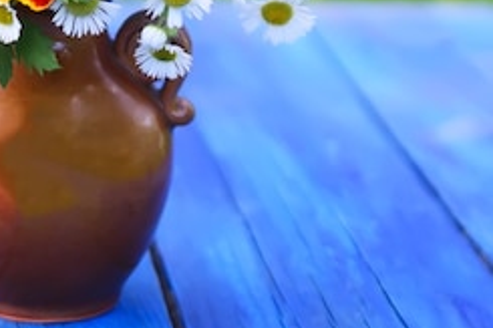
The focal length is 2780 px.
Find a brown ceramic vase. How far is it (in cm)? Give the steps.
Position in the image: (47, 172)
Edge pixels: (51, 31), (59, 320)
Span in the image = √((59 − 51)² + (320 − 31)²) = 289 px
Actual span ≈ 7.8 cm
Depth = focal length × actual span / span in the image = 2780 × 7.8 / 289 = 75.0 cm
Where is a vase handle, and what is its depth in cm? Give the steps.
Position in the image: (131, 67)
Edge pixels: (125, 21), (188, 123)
Span in the image = √((188 − 125)² + (123 − 21)²) = 120 px
Actual span ≈ 3.3 cm
Depth = focal length × actual span / span in the image = 2780 × 3.3 / 120 = 76.5 cm
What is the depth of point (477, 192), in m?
0.874
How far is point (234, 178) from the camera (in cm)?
88.4
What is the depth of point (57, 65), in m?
0.726
